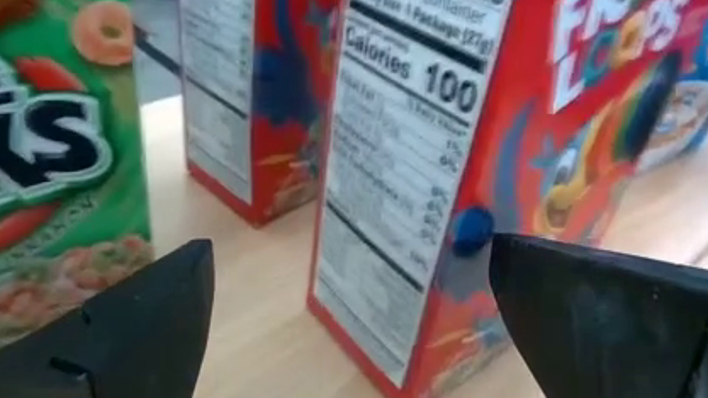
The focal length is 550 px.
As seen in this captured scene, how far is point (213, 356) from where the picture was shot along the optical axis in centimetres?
14.9

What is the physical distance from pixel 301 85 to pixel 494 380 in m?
0.100

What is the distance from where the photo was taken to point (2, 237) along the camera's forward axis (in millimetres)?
94

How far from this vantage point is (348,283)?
0.465 ft

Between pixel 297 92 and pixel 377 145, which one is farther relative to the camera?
pixel 297 92

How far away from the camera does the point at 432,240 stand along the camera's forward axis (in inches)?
4.39

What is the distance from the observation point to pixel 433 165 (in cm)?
10.4

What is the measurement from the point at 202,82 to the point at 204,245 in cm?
8.7

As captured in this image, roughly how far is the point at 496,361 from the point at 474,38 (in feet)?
0.336

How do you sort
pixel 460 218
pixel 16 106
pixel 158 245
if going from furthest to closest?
pixel 158 245
pixel 460 218
pixel 16 106

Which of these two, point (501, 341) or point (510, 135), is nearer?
point (510, 135)

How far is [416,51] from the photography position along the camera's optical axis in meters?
0.098

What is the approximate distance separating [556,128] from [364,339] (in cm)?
7.1

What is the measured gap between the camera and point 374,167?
11.7 centimetres

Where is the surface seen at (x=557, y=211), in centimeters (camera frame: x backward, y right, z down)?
(-12.9, 4.6, 0.3)

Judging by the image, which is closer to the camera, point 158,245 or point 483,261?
point 483,261

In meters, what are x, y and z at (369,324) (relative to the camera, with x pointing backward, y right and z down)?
(-0.141, 0.003, 0.031)

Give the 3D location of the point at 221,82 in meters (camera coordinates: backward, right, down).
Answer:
(-0.164, -0.041, -0.036)

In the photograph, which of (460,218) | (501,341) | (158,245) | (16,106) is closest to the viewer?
(16,106)

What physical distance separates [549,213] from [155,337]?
0.088m

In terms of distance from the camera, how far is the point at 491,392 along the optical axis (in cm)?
15.3

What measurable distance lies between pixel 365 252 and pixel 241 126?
0.203 ft

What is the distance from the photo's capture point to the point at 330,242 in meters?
0.142
